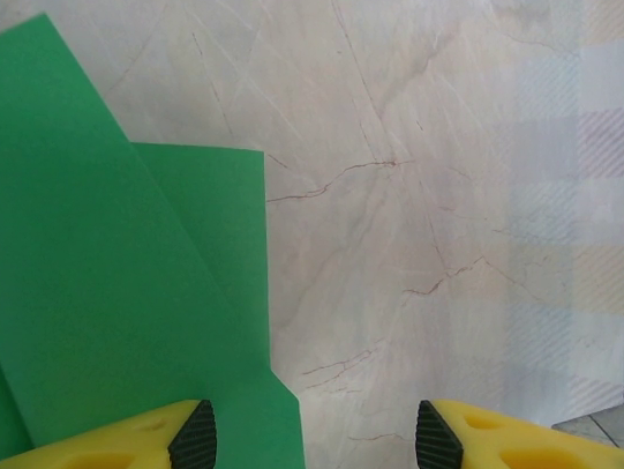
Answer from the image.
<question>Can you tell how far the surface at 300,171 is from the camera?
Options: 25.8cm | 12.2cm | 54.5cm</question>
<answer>12.2cm</answer>
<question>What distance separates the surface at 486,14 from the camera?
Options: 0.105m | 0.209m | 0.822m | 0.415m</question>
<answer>0.209m</answer>
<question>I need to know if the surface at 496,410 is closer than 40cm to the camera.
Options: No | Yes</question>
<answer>Yes</answer>
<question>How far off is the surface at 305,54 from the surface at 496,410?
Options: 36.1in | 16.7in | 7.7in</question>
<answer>7.7in</answer>
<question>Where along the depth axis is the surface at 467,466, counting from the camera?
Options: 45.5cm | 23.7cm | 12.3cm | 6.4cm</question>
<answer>6.4cm</answer>
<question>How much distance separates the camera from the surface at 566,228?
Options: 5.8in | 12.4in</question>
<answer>12.4in</answer>
